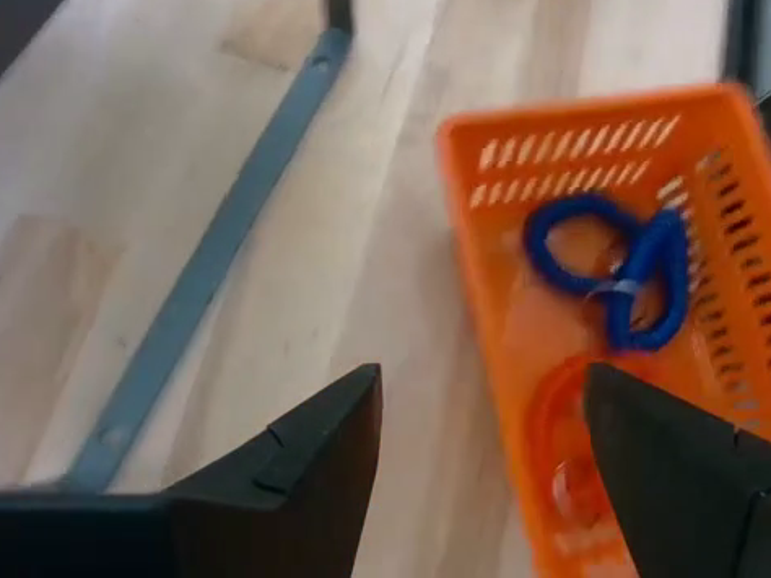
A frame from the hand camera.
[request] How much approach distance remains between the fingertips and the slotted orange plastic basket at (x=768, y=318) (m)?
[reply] 0.078 m
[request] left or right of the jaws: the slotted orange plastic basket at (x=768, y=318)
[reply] right
